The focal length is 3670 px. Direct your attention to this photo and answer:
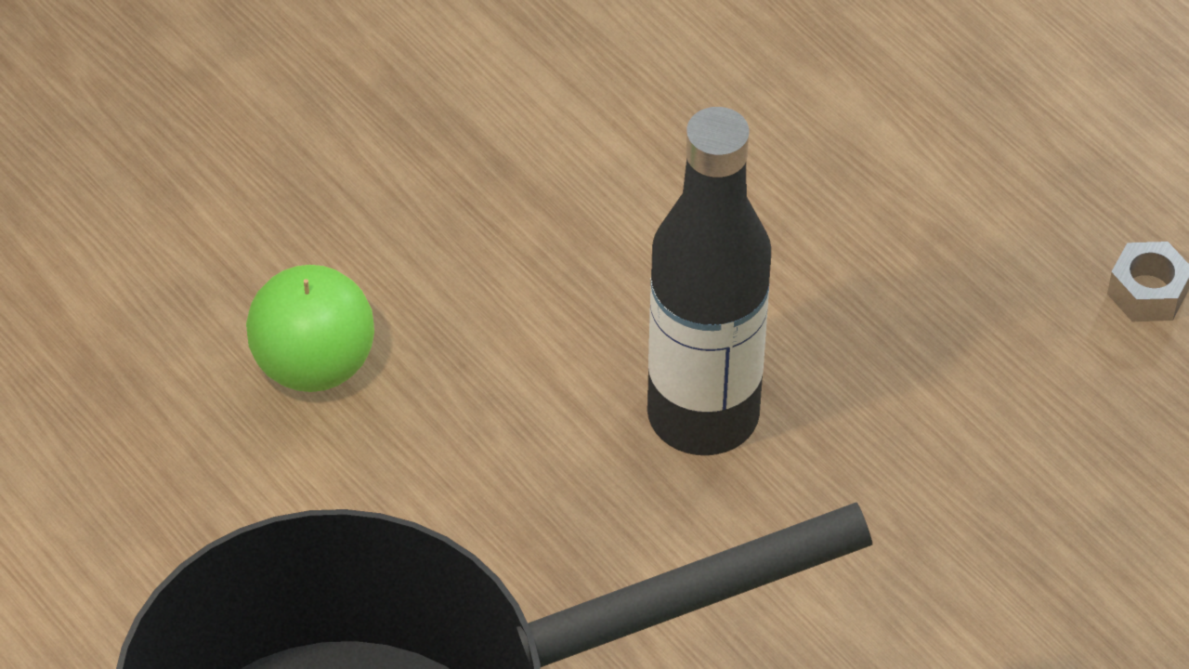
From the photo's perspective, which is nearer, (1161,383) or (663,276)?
(663,276)

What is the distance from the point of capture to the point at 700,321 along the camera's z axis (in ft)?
6.02

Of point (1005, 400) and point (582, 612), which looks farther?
point (1005, 400)

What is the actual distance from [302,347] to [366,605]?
0.509 ft

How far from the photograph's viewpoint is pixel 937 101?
207.5cm

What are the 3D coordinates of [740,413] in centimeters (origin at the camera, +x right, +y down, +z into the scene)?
(7.6, 4.1, 190.9)

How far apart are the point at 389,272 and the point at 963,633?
377mm

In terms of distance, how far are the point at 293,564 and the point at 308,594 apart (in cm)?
2.8

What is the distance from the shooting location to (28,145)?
6.732 feet

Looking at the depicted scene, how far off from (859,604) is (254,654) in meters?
0.31

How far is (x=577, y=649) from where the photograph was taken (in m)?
1.73

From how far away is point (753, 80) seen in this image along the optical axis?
2084mm

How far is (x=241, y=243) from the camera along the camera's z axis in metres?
2.01

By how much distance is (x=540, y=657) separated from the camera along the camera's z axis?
172.8 centimetres

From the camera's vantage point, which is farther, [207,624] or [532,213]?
[532,213]

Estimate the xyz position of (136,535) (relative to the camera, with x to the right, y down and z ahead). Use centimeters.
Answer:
(-23.7, 10.4, 189.7)

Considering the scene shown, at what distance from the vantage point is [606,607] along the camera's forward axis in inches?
68.08
